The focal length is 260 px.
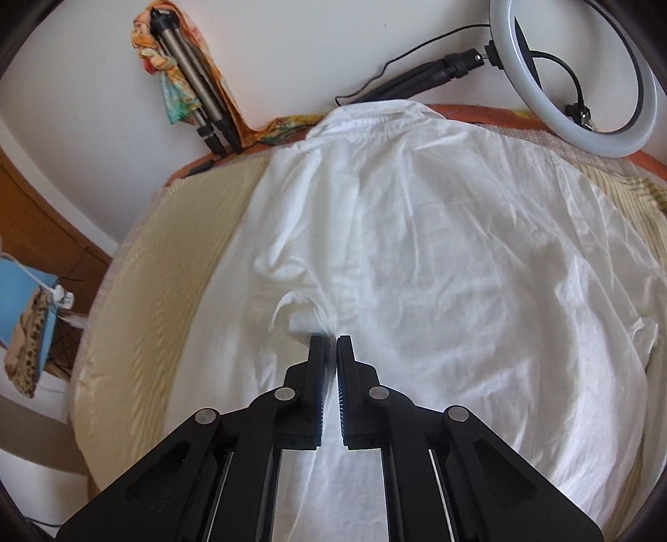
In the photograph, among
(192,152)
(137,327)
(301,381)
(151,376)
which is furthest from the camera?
(192,152)

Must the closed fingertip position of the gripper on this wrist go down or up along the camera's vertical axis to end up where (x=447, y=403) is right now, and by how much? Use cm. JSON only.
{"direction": "down", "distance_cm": 2.8}

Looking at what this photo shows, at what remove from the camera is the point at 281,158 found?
10.16 inches

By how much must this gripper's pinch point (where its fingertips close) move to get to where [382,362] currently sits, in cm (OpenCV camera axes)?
(2.8, 1.0, 0.5)

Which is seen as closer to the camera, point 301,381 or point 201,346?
point 301,381

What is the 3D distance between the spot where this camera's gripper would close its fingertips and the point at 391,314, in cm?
4.2

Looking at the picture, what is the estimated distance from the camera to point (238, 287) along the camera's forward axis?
186 mm

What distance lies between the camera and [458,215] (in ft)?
0.535

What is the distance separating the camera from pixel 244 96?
31.5 centimetres

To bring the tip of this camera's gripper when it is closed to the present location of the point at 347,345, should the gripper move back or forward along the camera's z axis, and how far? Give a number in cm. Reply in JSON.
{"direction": "back", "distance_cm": 1.9}

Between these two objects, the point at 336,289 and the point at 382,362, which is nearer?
the point at 382,362

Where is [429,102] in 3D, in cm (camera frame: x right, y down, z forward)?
(13.5, -23.7, 26.7)

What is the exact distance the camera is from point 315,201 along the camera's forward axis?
21.3cm

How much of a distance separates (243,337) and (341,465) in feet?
0.334

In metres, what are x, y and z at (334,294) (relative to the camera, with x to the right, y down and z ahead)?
(0.004, 0.011, 0.164)

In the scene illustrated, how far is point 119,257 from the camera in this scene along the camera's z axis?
1.319ft

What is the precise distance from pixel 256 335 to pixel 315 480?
0.097 meters

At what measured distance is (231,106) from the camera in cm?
30.2

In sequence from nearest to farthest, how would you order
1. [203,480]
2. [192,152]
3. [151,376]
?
[203,480] → [151,376] → [192,152]

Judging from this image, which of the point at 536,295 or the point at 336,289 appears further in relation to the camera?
the point at 336,289

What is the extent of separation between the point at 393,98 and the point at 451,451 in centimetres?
31.6

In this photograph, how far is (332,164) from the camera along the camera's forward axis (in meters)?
0.233

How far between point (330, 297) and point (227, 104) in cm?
34.0

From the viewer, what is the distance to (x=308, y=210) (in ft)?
0.679

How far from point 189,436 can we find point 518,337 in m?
0.153

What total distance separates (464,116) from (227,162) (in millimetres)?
352

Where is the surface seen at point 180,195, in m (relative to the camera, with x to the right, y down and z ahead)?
(-0.255, -0.141, 0.370)
